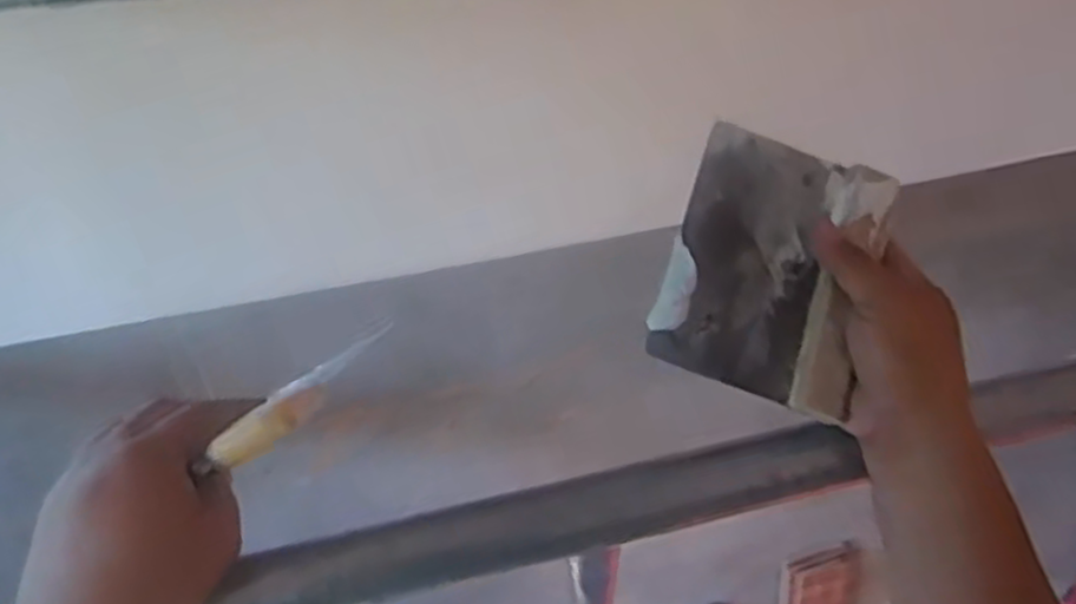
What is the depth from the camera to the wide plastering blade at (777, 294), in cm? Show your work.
Edge pixels: (815, 157), (738, 388)
True size across the view ≈ 13.6 cm
Size in the image = √((815 - 738)² + (388 - 157)²) = 243 px
Focal length ≈ 870 px
Depth = focal length × true size / size in the image = 870 × 13.6 / 243 = 48.7 cm
